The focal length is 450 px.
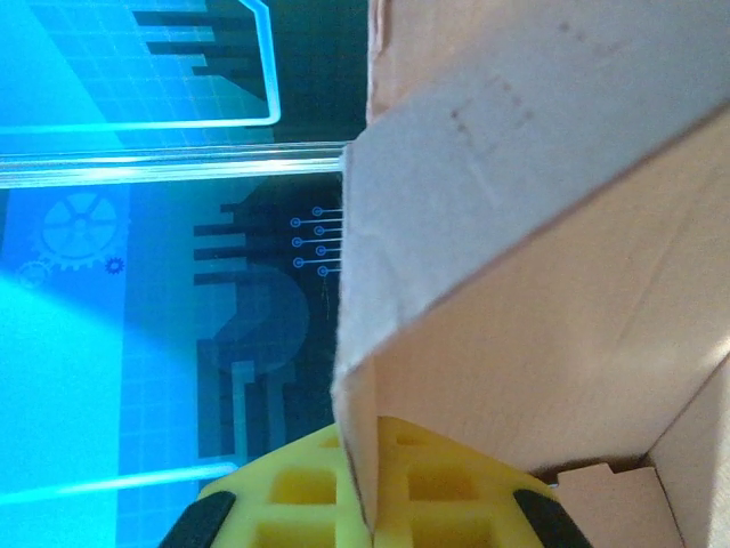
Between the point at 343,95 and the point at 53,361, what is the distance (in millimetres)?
594

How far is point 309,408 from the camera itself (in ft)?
2.239

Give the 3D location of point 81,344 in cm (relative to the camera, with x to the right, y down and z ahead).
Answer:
(-43.5, 10.0, 67.5)

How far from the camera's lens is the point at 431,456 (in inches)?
2.88

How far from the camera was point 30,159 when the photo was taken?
719mm

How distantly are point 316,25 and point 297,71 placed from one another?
0.082 metres

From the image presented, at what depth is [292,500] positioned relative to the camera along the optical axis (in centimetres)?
7.2

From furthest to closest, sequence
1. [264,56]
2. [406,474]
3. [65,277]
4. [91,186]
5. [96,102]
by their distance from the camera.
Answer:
1. [91,186]
2. [65,277]
3. [96,102]
4. [264,56]
5. [406,474]

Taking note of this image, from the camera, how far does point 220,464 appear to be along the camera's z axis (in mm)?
644

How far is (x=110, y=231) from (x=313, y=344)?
38.8 centimetres

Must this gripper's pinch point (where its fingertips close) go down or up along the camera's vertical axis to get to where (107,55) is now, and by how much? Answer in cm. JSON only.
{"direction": "up", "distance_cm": 32.1}

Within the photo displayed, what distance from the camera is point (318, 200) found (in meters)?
0.792

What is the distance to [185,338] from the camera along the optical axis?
0.694 m

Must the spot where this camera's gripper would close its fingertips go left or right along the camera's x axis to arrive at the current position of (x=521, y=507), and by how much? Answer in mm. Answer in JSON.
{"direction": "right", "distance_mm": 19}

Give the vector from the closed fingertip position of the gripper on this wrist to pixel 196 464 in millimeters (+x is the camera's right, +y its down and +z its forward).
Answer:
(-247, 233, 547)

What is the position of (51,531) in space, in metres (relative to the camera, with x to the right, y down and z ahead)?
(-0.425, 0.341, 0.597)

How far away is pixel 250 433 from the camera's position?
0.661 metres

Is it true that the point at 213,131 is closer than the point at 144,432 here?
No

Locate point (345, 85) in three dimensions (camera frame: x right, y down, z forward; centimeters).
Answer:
(-3.2, -28.6, 65.8)

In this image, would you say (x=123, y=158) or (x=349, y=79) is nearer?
(x=349, y=79)

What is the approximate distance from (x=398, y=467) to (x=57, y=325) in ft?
2.552

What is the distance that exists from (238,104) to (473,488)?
0.708 metres

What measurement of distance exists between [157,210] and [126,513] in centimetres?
46.3

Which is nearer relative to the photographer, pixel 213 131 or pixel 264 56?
pixel 264 56

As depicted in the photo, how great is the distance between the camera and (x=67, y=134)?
0.696 m

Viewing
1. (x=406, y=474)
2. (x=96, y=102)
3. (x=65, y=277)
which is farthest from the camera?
(x=65, y=277)

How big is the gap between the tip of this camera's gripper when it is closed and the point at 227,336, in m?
0.650
